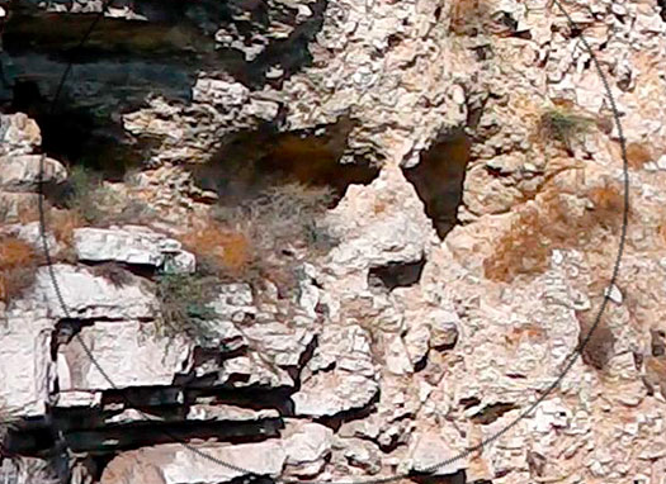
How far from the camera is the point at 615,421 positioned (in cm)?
1502

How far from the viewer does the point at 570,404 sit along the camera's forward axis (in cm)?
1487

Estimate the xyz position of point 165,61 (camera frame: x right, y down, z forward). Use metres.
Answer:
(-1.43, -1.54, 14.14)

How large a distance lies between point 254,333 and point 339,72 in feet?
10.4

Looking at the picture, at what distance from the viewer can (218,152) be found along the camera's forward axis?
573 inches

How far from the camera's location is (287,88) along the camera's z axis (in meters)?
14.7

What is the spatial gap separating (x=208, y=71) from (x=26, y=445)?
13.9ft

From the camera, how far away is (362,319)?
1408 centimetres

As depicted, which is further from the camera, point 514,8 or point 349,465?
point 514,8

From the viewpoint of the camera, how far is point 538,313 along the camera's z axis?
15.0 m

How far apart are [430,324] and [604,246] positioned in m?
2.22

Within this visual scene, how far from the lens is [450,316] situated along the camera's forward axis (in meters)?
14.7

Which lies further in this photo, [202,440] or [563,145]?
[563,145]

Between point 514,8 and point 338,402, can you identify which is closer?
point 338,402

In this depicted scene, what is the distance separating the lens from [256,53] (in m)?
14.2

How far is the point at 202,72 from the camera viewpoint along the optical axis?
14.2 metres

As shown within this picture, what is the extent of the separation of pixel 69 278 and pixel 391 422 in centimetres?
333

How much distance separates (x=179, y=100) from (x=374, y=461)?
3.48 m

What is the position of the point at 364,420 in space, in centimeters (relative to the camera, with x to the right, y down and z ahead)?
(26, 145, 1355)

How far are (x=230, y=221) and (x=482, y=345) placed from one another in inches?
99.4

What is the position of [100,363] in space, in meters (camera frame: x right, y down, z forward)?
(-1.61, 0.84, 11.56)
